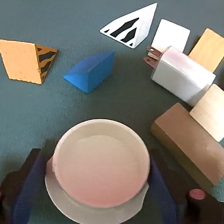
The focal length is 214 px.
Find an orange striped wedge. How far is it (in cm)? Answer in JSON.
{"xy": [25, 61], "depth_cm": 14.3}
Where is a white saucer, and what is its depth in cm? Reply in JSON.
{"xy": [95, 213], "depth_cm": 10.1}
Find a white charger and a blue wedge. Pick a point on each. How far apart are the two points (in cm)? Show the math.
White charger: pixel (182, 75), depth ≈ 14.7 cm
Blue wedge: pixel (90, 71), depth ≈ 14.4 cm
Offset across the image ≈ 6.7 cm
Depth offset = 14.7 - 14.4 = 0.3 cm
Total distance = √(offset across the image² + depth offset²) = √(6.7² + 0.3²) = 6.7 cm
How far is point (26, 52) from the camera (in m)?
0.137
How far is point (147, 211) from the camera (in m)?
0.111
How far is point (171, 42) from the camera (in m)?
0.184
